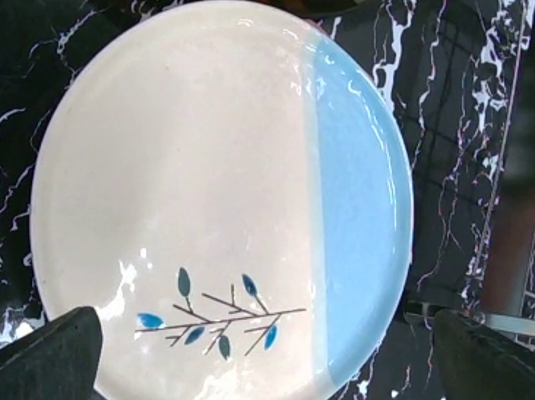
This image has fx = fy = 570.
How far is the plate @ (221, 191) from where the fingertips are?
13 cm
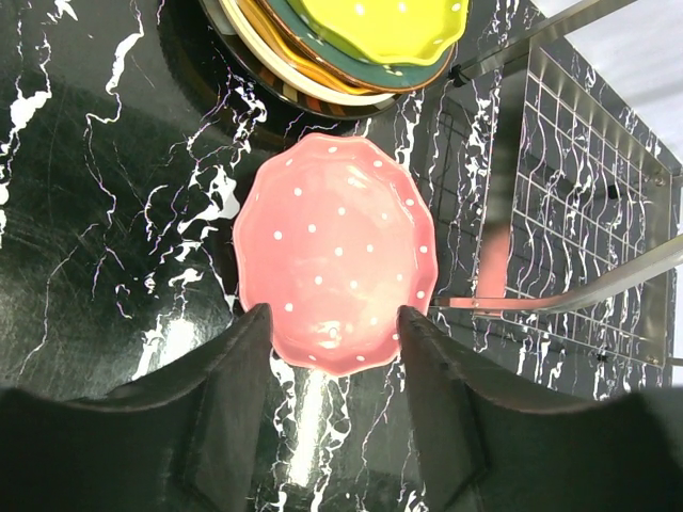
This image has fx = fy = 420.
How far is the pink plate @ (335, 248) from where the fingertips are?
20 cm
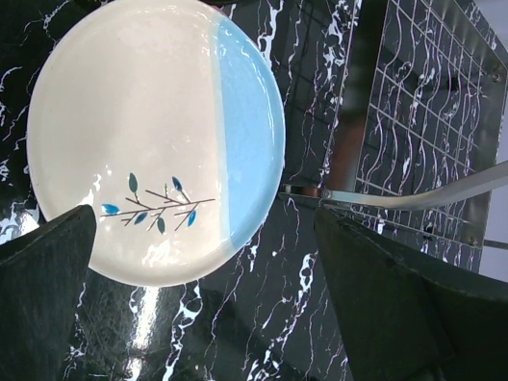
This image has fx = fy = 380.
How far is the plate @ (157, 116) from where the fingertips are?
13 cm
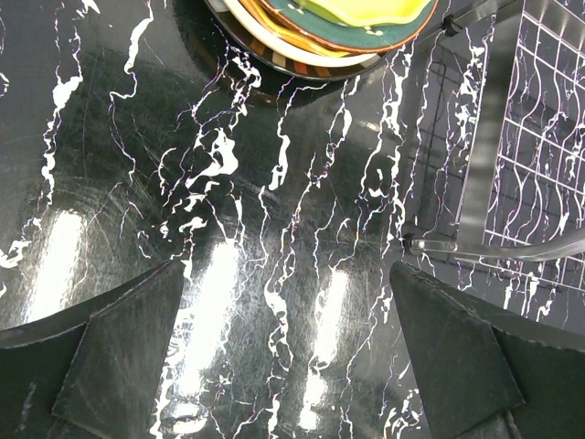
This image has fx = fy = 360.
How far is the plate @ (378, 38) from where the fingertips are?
21 cm
